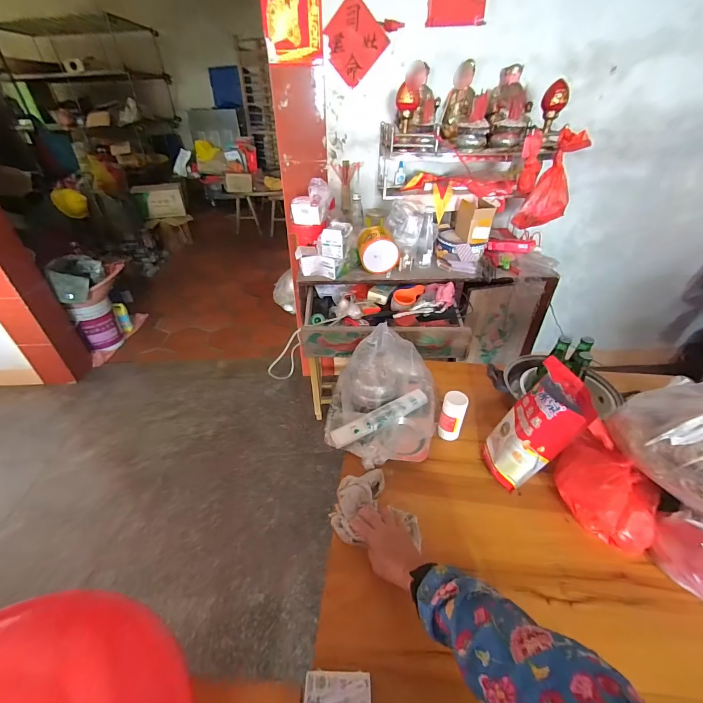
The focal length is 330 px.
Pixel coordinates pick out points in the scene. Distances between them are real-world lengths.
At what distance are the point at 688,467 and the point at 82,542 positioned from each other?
175.8 cm

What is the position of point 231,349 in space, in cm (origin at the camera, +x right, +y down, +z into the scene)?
(-93.0, -1.2, 256.0)

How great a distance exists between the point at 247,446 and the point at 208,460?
0.613ft

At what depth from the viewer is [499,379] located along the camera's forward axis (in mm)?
897

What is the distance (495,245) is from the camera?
53.06 inches

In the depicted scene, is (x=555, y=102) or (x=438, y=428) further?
(x=555, y=102)

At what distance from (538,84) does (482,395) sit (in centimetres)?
122.3

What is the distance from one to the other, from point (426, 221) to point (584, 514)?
38.12 inches

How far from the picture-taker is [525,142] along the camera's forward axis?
44.38 inches

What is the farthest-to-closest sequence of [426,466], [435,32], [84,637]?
1. [435,32]
2. [426,466]
3. [84,637]

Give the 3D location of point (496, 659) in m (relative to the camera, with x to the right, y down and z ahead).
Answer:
(0.142, 0.303, 0.324)

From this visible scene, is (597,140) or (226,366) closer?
(597,140)

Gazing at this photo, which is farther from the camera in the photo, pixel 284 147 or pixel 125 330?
pixel 125 330

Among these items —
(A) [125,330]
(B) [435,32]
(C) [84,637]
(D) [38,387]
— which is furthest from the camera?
(A) [125,330]

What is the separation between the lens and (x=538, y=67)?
50.01 inches

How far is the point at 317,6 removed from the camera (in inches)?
45.35

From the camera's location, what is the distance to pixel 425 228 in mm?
1208

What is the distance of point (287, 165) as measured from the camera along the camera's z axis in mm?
1419

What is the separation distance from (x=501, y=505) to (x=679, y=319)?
6.293ft

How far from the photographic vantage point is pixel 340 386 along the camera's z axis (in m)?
0.89

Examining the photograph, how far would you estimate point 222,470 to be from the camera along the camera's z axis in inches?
60.54

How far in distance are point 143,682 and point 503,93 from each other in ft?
5.62

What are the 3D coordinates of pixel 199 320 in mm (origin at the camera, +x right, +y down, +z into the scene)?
(-1134, -221, 2464)
